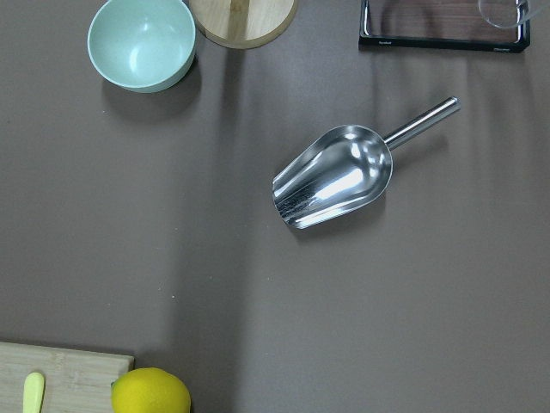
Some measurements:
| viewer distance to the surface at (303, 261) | 482 millimeters |
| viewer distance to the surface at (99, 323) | 485 millimeters |
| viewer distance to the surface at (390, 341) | 462 millimeters |
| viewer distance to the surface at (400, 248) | 478 millimeters |
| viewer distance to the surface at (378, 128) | 506 millimeters |
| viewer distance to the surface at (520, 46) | 498 millimeters |
